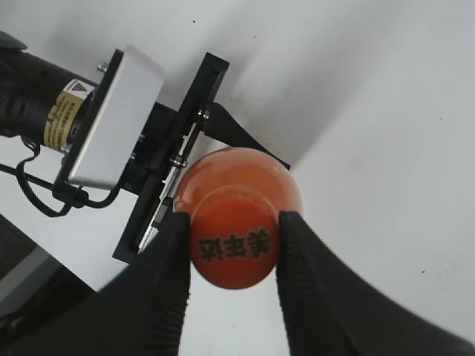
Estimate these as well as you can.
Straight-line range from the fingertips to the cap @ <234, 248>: 0.3 inches.
